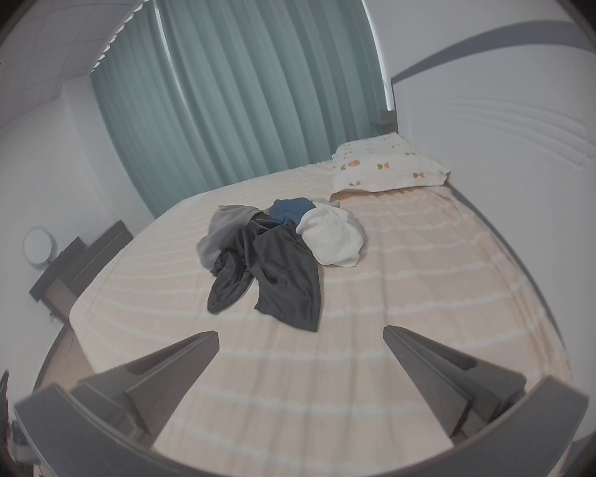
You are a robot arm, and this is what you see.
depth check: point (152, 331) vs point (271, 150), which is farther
Point (271, 150) sits farther back.

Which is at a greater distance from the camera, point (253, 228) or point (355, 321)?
Point (253, 228) is more distant.

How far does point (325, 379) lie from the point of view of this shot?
21.3 cm from the camera.

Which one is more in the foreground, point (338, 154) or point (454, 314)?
The closer one is point (454, 314).

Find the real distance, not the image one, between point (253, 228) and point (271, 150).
They're about 128.2 cm apart.

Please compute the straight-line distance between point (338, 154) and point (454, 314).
approx 92.4 cm

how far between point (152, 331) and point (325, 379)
That's roughly 46.4 cm.

